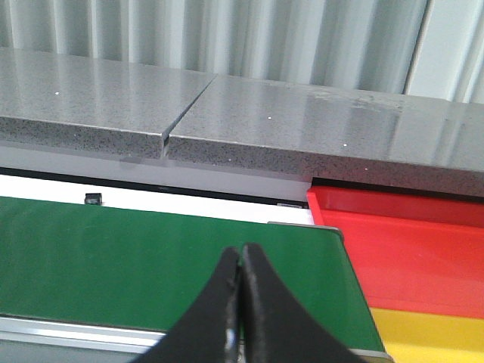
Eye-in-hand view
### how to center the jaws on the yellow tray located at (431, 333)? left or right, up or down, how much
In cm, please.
16.9 cm right, then 18.4 cm down

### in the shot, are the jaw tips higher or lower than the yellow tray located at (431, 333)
higher

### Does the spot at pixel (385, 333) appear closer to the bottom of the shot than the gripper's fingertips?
yes

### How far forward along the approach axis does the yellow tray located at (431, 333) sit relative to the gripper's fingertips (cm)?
17.1 cm

